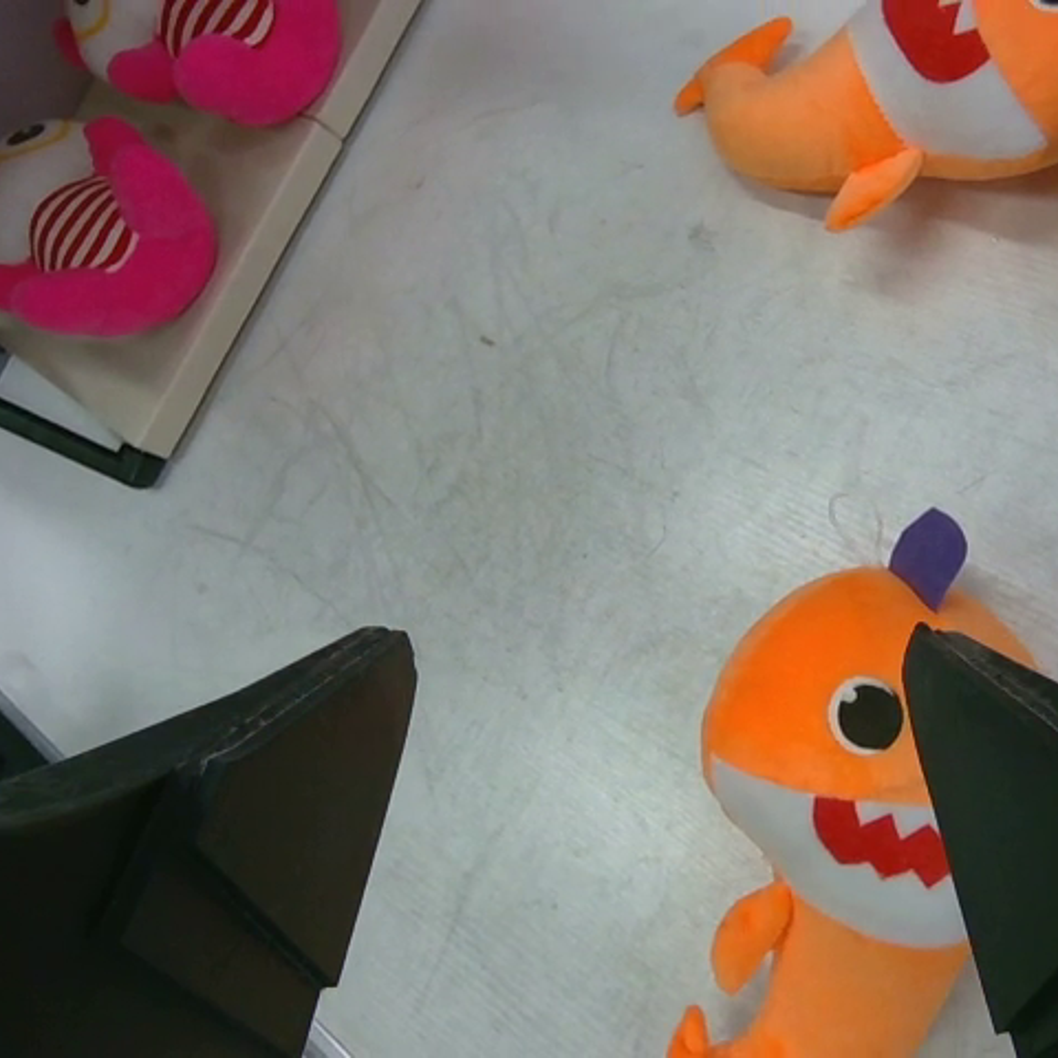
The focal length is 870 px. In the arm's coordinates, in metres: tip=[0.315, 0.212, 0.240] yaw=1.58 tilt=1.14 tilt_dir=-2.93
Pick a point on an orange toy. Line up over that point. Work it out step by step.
Orange toy: at (951, 89)
Where the gripper would land: (823, 679)
Error right in the image: about 0.055 m
Error up in the image: about 0.218 m
Image right, in the arm's axes = (cos(yaw), sin(yaw)) = (cos(1.58), sin(1.58)) = (-0.009, 1.000)
Image up, in the arm's axes = (-sin(yaw), cos(yaw)) = (-1.000, -0.009)
Move = error right * image right + error up * image up = 0.055 * (-0.009, 1.000) + 0.218 * (-1.000, -0.009) = (-0.218, 0.053) m
New position = tip + move = (0.315, 0.212) + (-0.218, 0.053) = (0.097, 0.265) m
Distance to move = sqrt((-0.218)^2 + 0.053^2) = 0.224 m
Already lined up (within 0.02 m)? 0.224 >= 0.02, so no
